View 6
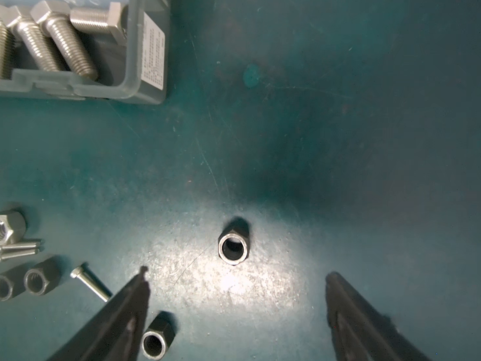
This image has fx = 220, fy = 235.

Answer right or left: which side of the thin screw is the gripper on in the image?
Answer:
right
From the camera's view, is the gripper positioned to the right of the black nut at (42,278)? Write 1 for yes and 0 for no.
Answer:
1
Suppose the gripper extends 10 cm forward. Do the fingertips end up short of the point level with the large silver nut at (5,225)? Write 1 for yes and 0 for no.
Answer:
0
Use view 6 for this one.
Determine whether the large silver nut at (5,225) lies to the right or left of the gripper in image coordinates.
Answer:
left
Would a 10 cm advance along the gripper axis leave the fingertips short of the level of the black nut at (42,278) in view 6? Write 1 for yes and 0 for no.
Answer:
0
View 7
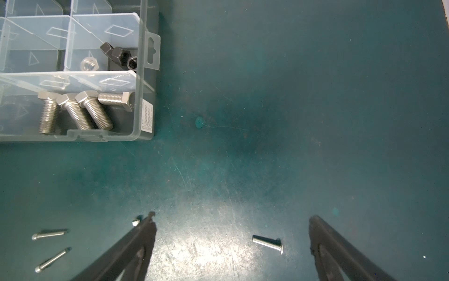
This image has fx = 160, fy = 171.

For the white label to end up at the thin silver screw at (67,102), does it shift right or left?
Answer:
left
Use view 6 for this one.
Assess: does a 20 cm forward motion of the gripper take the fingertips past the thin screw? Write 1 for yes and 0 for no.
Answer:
1
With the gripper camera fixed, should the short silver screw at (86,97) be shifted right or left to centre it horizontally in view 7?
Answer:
right
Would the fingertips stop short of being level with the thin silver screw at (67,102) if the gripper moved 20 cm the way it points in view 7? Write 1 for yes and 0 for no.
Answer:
0
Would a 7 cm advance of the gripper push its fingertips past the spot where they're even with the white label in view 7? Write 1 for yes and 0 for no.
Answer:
0
